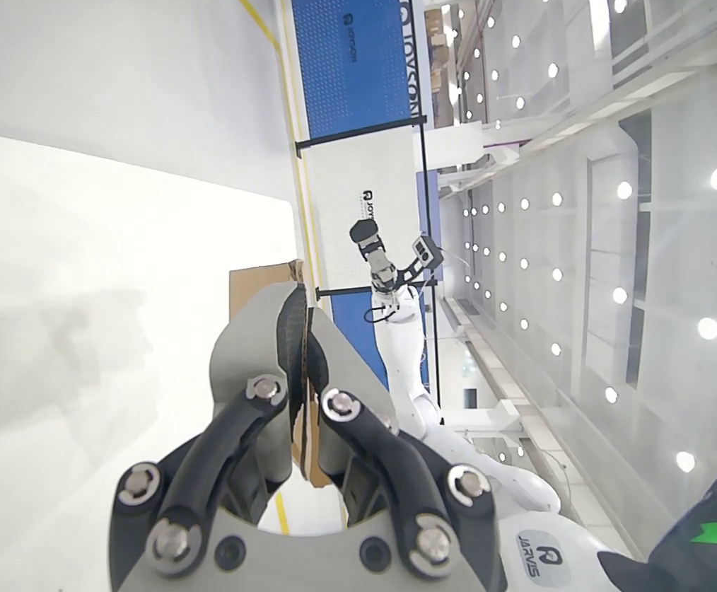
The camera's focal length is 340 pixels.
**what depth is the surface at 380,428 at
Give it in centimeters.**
8 centimeters

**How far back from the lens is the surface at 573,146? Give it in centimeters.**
524 centimeters

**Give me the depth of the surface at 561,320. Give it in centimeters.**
556 centimeters

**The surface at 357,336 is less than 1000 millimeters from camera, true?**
nope

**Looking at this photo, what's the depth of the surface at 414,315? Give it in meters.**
0.84 meters

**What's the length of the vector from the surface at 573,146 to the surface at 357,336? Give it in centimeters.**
438 centimeters

